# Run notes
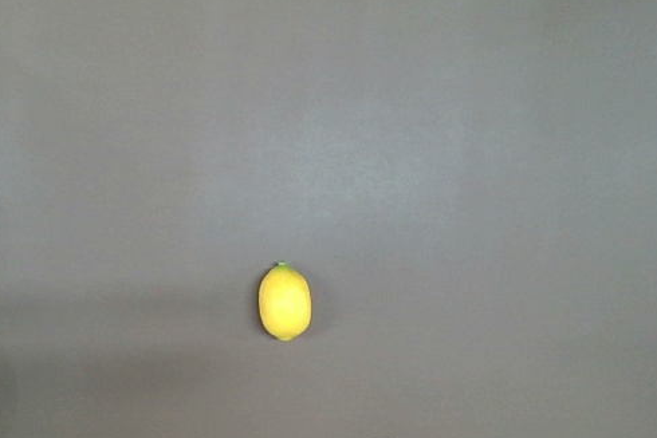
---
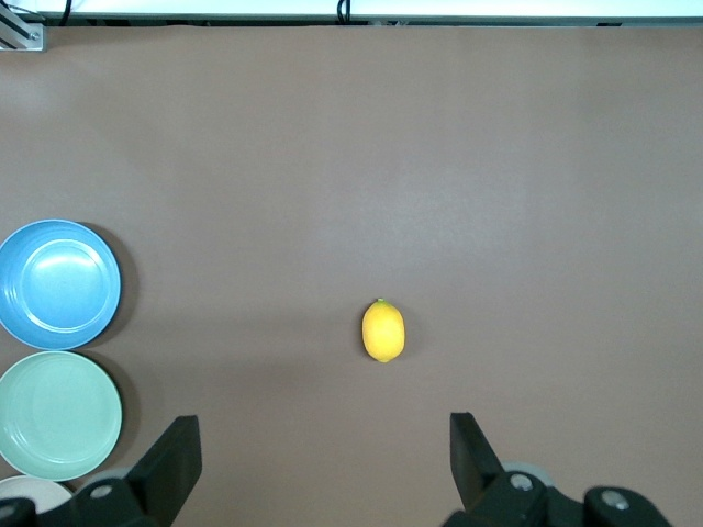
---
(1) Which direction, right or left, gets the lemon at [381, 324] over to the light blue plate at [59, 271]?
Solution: Left
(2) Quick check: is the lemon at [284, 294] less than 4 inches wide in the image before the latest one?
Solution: Yes
